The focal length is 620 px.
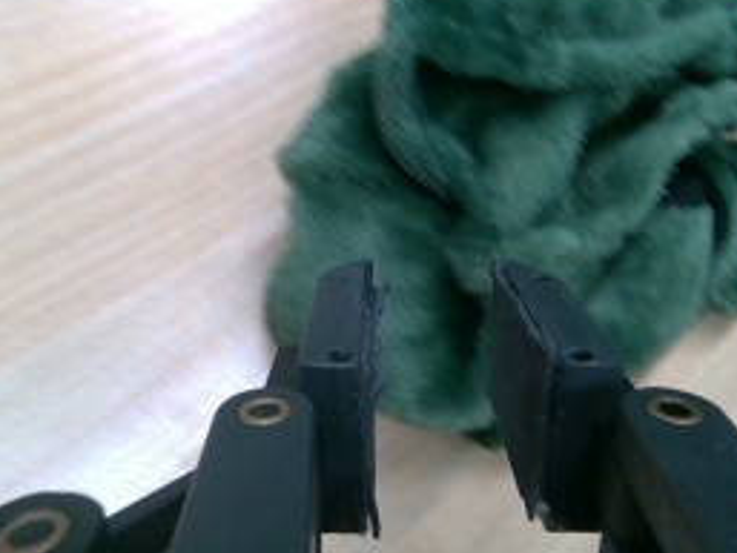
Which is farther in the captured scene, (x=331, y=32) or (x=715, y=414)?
(x=331, y=32)

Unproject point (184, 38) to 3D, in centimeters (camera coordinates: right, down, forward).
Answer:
(-6.2, -8.1, 20.9)

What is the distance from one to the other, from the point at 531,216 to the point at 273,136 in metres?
0.094

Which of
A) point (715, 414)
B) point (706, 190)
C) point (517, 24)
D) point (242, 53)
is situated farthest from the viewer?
point (242, 53)

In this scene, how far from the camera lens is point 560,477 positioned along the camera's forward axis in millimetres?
79

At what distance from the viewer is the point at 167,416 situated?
152 millimetres

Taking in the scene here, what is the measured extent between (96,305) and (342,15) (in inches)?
5.46

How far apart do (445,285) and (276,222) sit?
0.062 m

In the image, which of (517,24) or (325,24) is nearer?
(517,24)

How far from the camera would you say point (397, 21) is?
0.444 feet

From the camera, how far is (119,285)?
0.165m

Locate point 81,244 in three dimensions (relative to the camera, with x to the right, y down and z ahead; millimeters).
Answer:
(-78, -9, 168)

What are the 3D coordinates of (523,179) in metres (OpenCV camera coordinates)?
(0.034, -0.022, 0.138)

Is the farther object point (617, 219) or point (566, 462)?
point (617, 219)

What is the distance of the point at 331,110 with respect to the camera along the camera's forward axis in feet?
0.476

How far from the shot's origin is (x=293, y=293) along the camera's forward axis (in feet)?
0.506

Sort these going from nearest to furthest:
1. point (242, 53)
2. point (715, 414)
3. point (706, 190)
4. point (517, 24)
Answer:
1. point (715, 414)
2. point (517, 24)
3. point (706, 190)
4. point (242, 53)

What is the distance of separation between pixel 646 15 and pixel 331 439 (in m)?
0.126

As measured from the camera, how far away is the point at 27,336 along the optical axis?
0.154 metres

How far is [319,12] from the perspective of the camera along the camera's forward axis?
227 mm

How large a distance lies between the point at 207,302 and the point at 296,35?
0.108m

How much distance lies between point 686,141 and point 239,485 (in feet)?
0.443

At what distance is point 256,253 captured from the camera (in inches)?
7.00
